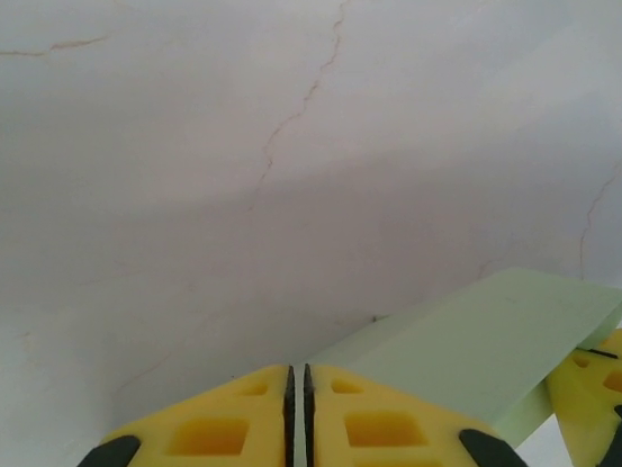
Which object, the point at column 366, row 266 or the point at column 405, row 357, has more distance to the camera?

The point at column 366, row 266

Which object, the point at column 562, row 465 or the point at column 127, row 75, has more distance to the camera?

The point at column 562, row 465

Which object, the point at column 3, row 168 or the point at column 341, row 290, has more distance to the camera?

The point at column 341, row 290

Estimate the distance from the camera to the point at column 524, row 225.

Approximately 13.3 inches

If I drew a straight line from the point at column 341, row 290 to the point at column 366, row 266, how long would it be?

Approximately 0.9 inches

